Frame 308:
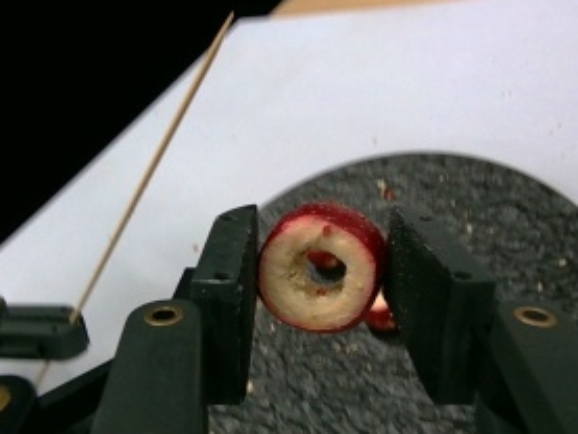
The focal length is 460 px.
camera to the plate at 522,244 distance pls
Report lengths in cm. 19.2
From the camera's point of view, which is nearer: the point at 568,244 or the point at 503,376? point at 503,376
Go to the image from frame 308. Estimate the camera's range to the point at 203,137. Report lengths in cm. 43.8
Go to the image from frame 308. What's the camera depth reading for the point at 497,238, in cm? 20.0
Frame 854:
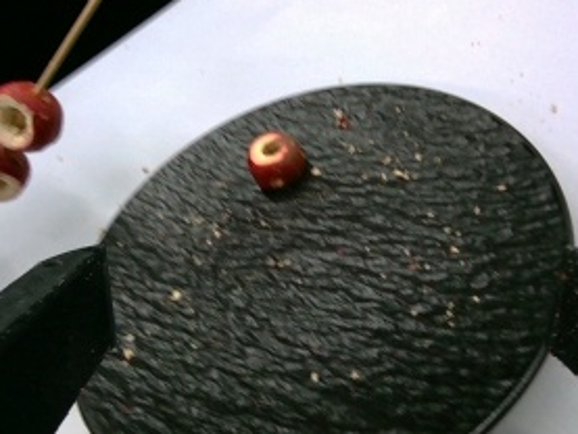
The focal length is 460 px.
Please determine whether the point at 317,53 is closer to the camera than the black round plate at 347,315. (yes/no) No.
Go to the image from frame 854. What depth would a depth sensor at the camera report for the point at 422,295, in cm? 16.5
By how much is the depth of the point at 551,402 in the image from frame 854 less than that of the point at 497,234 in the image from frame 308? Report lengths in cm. 6.2
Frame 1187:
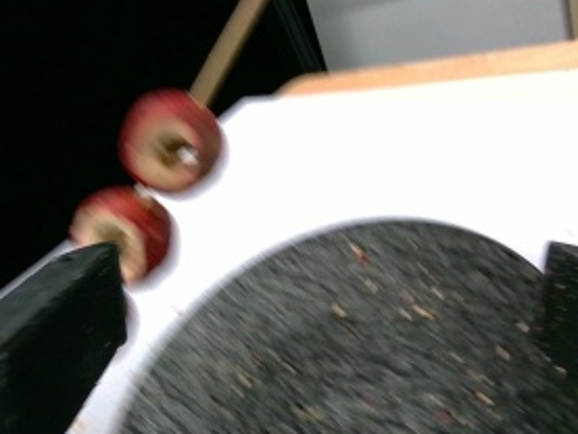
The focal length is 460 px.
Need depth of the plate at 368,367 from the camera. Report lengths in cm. 20.2
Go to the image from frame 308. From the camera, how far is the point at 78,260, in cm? 39.3
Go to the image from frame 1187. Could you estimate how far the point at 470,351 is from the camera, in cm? 18.1
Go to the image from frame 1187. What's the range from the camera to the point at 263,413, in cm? 20.9
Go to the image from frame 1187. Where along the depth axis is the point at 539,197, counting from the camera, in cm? 24.6
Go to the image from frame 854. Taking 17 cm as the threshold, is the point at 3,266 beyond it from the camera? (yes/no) Yes.
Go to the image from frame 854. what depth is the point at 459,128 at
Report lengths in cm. 20.4
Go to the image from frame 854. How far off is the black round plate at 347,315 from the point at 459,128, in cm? 10.0
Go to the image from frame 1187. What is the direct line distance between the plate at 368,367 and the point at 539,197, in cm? 13.5
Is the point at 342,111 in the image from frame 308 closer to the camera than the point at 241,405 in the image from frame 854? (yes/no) No.
